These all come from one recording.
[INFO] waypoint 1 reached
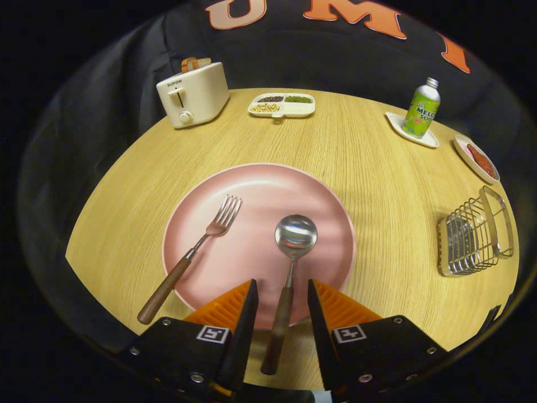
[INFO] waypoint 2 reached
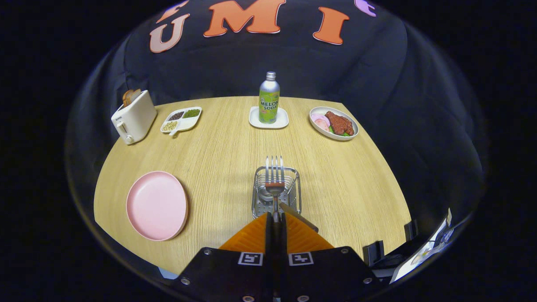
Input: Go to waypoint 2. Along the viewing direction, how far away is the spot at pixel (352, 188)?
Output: Somewhere near 12.5 in.
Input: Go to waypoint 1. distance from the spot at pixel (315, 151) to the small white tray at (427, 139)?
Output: It's about 12.8 in.
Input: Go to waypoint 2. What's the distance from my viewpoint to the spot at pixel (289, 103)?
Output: The spot at pixel (289, 103) sits about 24.5 in away.
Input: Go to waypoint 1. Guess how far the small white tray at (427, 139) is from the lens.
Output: Roughly 12.0 in from the viewpoint.
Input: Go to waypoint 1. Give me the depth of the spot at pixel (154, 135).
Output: Depth: 16.1 in.
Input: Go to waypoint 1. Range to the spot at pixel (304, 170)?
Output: It's about 10.8 in away.
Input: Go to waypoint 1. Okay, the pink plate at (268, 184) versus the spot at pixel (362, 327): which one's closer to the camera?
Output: The spot at pixel (362, 327) is closer.
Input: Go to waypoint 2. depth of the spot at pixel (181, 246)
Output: 7.8 in, roughly.
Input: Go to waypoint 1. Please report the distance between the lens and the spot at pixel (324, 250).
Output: Roughly 7.2 in.
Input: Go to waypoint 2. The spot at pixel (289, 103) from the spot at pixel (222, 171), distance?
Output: Best guess: 18.2 in.
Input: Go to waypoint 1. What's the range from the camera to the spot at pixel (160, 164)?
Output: Looks like 12.6 in.
